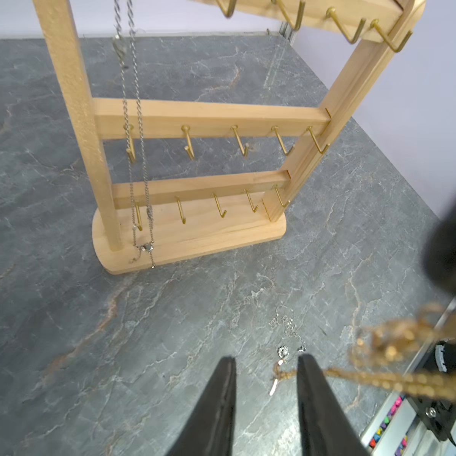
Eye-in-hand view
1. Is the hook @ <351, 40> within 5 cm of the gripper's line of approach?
no
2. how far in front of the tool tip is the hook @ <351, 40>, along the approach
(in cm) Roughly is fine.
13 cm
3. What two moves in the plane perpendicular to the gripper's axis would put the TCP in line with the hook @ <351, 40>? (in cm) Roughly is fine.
right: 5 cm and up: 11 cm
